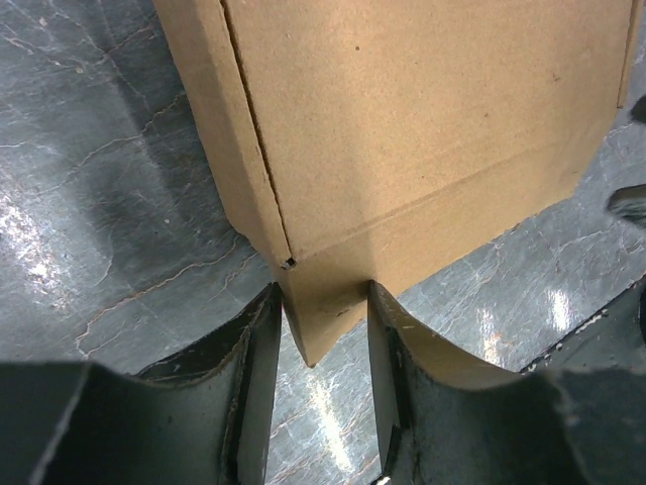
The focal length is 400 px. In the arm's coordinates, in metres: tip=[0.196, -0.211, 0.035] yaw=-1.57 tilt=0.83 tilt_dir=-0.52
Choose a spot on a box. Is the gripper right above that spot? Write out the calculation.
Box: pixel (380, 135)
Going straight down, the gripper lands at: (323, 295)
Gap right in the image ≈ 0.006 m
Gap up in the image ≈ 0.056 m
Image right, in the arm's axes = (cos(yaw), sin(yaw)) = (cos(-1.57), sin(-1.57)) = (0.001, -1.000)
Image up, in the arm's axes = (-sin(yaw), cos(yaw)) = (1.000, 0.001)
Move = gap right × image right + gap up × image up = 0.006 × (0.001, -1.000) + 0.056 × (1.000, 0.001) = (0.056, -0.006) m
Target = tip + move = (0.196, -0.211) + (0.056, -0.006) = (0.252, -0.217) m
Length of the move = √(0.056² + (-0.006)²) = 0.056 m
Lined up (within 0.02 m)? 0.056 ≥ 0.02, so no
